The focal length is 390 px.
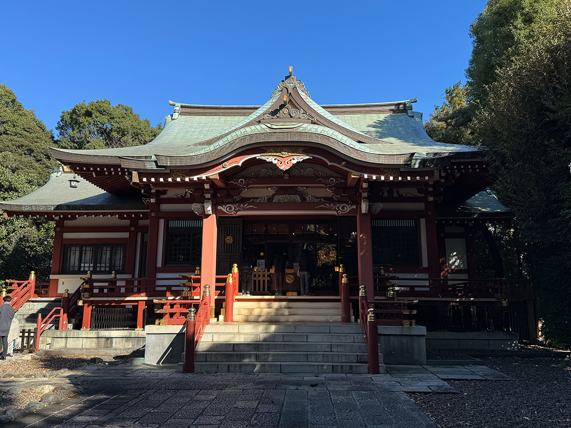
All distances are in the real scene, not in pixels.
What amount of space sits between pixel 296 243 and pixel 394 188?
13.1ft

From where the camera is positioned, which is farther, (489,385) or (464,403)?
(489,385)

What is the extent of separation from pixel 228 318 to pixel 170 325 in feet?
5.57

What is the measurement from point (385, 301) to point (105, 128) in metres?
38.0

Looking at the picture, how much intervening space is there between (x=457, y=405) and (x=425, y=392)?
0.70 meters

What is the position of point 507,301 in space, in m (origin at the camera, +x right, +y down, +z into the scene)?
(6.57, 2.59, 11.70)

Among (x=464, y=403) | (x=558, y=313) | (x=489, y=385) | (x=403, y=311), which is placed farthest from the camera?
(x=558, y=313)

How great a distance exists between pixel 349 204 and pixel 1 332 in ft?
33.2

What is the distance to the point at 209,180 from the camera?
35.6ft

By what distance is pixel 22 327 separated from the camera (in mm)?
12883

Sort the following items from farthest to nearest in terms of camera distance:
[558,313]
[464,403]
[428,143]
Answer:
[428,143]
[558,313]
[464,403]

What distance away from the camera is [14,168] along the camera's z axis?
2894cm

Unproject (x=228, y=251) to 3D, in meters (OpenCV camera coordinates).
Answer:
(-1.89, 1.26, 13.14)

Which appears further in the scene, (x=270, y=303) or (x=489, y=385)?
(x=270, y=303)

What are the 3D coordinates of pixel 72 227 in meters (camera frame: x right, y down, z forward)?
(-8.26, 0.53, 15.28)

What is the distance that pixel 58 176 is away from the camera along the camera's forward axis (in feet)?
59.0

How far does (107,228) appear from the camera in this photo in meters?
15.2

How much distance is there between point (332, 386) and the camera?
6.88m

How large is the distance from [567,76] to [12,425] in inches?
470

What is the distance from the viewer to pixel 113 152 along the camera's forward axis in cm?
1253

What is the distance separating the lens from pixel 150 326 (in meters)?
9.13

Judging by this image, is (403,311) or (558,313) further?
(558,313)

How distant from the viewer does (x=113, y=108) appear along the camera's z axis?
39906mm
